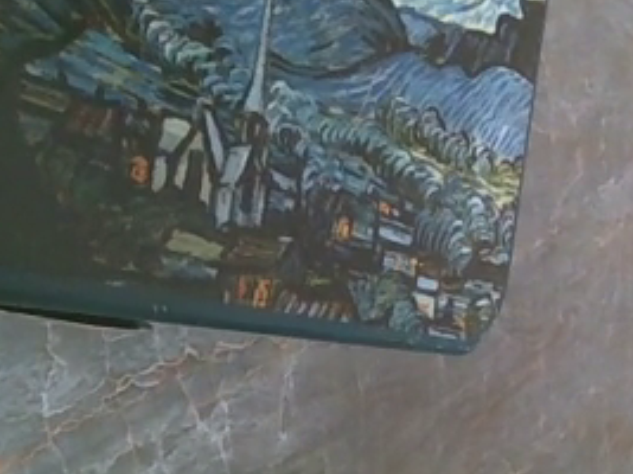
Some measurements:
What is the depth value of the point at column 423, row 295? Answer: That's 0.140 metres.
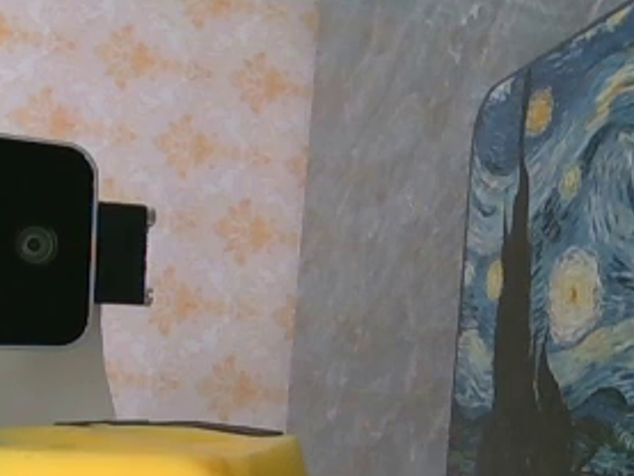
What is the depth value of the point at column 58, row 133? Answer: That's 0.779 metres.
